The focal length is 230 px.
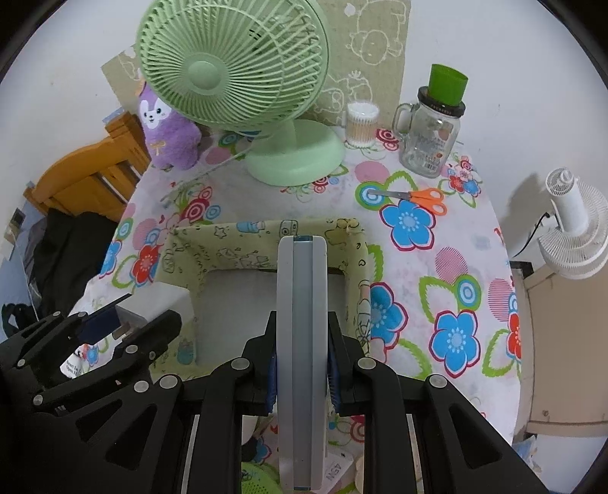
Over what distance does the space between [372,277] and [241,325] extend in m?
0.167

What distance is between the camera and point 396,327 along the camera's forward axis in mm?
247

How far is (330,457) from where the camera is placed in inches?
6.79

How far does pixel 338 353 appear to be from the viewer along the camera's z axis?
8.4cm

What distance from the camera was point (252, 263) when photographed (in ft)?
0.840

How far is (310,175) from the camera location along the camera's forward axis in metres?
0.347

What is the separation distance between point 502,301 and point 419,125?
0.279m

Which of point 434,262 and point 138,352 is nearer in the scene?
point 138,352

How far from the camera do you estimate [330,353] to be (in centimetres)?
8.8

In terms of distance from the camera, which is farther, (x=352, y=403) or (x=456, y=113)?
(x=456, y=113)

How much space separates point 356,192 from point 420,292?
17.2cm

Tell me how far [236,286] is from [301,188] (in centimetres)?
17.6

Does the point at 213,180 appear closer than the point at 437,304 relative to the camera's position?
No

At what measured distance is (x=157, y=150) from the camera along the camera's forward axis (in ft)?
1.173

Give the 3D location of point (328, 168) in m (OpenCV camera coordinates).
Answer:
(0.042, -0.145, 0.351)

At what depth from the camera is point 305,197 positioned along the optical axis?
0.337 meters

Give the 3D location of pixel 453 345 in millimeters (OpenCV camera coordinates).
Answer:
(184, 104, 228)
